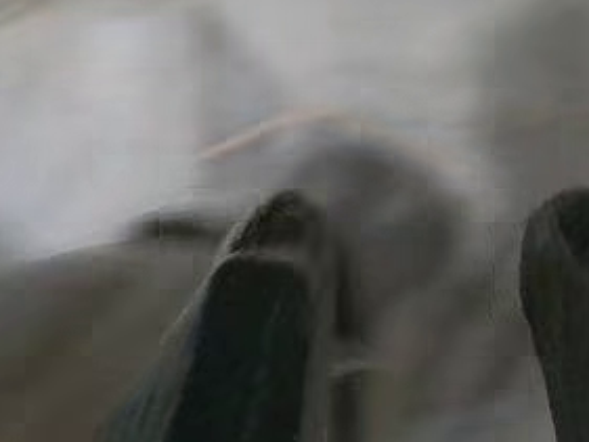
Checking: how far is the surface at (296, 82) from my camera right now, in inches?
~25.2 inches
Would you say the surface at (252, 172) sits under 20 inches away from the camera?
no
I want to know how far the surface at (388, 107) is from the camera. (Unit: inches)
~24.8 inches
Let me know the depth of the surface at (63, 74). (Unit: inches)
~26.3 inches
